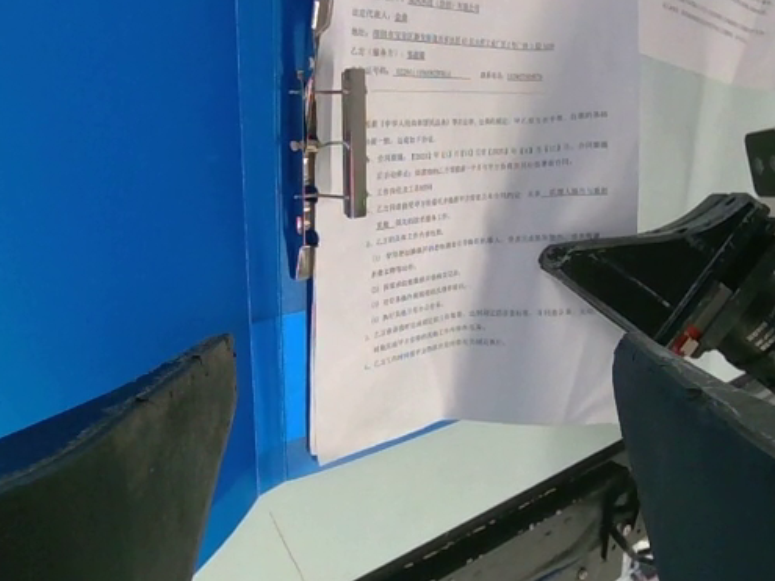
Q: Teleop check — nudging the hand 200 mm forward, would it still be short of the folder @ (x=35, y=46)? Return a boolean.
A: False
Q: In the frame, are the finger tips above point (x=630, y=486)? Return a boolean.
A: True
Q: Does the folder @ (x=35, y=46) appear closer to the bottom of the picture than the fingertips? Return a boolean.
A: False
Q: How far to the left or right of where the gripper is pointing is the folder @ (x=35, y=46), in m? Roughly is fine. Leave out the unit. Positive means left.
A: 0.14
